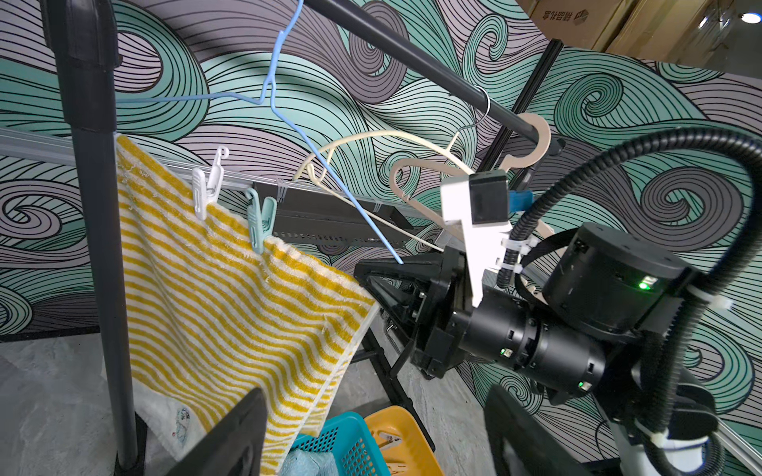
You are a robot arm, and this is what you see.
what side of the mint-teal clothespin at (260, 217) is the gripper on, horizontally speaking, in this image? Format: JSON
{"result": "right"}
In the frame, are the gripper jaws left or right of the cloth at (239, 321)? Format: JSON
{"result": "right"}
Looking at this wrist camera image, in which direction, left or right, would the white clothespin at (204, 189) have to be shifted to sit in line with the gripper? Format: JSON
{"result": "right"}
